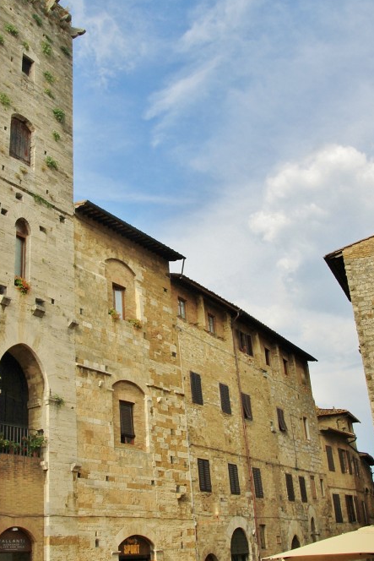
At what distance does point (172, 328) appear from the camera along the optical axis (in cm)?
2450

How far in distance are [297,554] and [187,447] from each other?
9.18m

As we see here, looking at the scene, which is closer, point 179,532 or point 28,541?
point 28,541

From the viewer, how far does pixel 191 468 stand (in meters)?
22.8

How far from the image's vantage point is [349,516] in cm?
3595

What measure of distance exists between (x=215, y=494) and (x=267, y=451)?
5494 millimetres

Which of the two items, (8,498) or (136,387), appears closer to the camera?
(8,498)

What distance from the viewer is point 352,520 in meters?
36.3

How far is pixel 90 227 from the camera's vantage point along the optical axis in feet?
72.2

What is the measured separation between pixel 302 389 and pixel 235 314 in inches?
323

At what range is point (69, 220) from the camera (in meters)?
21.1

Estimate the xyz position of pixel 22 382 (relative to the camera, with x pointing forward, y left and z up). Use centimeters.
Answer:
(1821, 457, -283)

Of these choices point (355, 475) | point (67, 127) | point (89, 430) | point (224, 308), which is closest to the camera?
point (89, 430)

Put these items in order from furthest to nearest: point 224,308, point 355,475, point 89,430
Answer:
point 355,475 → point 224,308 → point 89,430

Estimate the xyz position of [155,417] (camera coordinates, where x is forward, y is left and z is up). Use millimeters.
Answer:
(21918, 1041, -4557)

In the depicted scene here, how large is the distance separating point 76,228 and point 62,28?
8.44 meters

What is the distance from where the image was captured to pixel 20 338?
17.6 m

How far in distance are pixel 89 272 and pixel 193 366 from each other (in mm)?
6140

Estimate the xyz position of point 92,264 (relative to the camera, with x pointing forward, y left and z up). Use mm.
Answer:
(21541, 3100, 537)

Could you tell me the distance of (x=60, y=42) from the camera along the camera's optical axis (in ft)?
79.2

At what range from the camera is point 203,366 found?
25.6 metres

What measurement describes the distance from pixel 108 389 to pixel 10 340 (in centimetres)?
411
